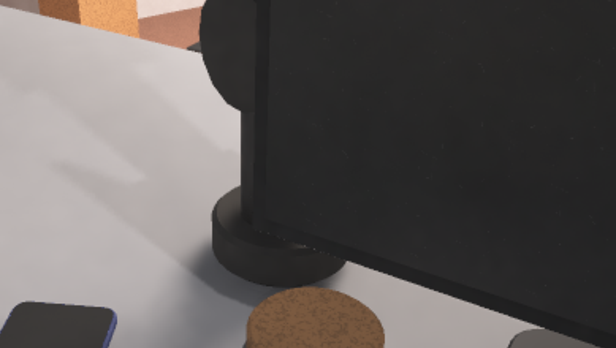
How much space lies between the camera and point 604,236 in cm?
38.5

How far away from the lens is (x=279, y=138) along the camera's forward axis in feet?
1.47

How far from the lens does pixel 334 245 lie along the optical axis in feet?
1.52

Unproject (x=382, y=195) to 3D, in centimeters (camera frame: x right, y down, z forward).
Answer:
(4.1, 1.2, 43.3)

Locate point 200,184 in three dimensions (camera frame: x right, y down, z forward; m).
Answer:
(-0.098, 0.009, 0.684)

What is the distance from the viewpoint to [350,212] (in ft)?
1.47

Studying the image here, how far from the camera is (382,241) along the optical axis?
0.45 metres

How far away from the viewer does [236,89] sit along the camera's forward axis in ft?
1.65

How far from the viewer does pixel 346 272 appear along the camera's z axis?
0.58 m

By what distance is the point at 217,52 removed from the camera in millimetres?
507

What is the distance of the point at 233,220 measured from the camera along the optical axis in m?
0.57
